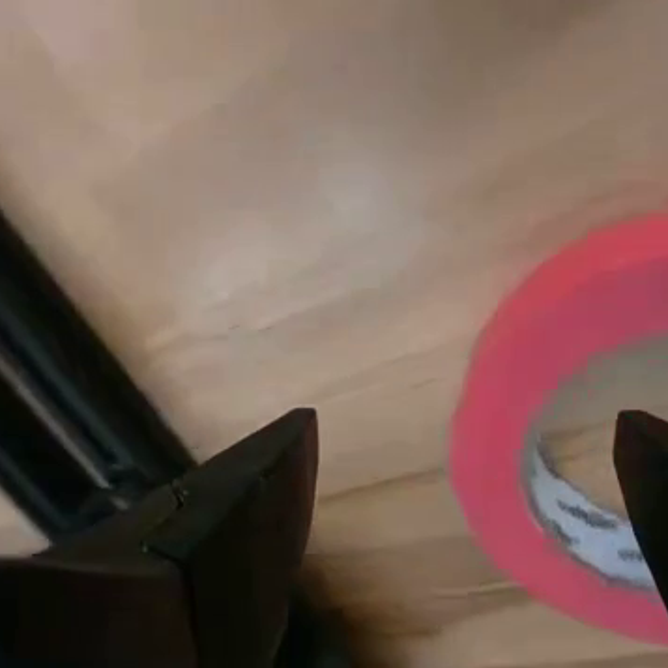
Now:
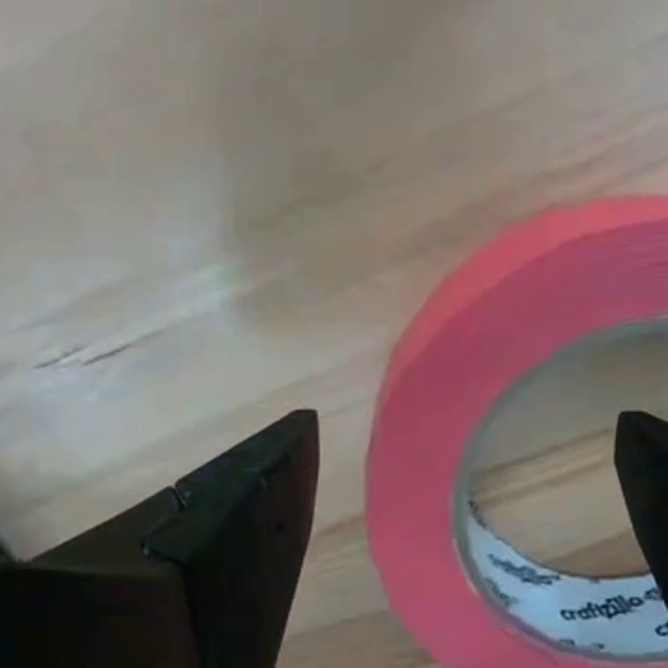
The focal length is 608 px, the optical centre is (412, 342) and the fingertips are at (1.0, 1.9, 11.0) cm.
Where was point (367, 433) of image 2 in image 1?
[455, 400]
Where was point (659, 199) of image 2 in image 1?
out of view
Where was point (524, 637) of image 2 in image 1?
[582, 570]
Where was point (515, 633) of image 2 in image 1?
[574, 567]
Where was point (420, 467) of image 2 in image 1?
[491, 436]
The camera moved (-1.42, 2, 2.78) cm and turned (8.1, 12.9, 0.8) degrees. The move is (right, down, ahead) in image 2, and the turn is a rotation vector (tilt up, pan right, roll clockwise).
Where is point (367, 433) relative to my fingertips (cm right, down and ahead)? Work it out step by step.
Match in image 1: (455, 400)
Lens distortion: small
With the camera's turn undone = (455, 400) rotated by (-8.1, -12.9, -0.8) degrees = (318, 490)
Parallax in y = 490 - 433 = 57 px
Pixels from centre = 490 - 342 = 148 px
Depth = (focal length * move down - pixels from centre * move ahead) / parallax = (608 * 2 - 148 * 2.78) / 57 = (1216 - 411.44) / 57 = 804.56 / 57 = 14.1 cm
Right of the camera = (x - centre x) * depth / focal length = (367 - 412) * 14.1 / 608 = -1.0 cm
Down from the camera = (y - centre y) * depth / focal length = (433 - 342) * 14.1 / 608 = 2.1 cm
Offset = (right, down, depth) - fingertips = (-1.0, 2.1, 14.1) - (1.0, 1.9, 11.0) = (-2.0, 0.2, 3.1) cm
Would closing now pinch that exact spot? no
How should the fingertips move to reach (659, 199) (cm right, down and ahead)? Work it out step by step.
Match in image 1: out of view, so can't triangulate
Depth: about 11.0 cm
Right of the camera = (x - centre x) * depth / focal length = (659 - 412) * 11.0 / 608 = 4.5 cm
Down from the camera = (y - centre y) * depth / focal length = (199 - 342) * 11.0 / 608 = -2.6 cm
Offset = (right, down, depth) - fingertips = (4.5, -2.6, 11.0) - (1.0, 1.9, 11.0) = (3.5, -4.5, 0.0) cm
Would closing now pinch that exact spot? no
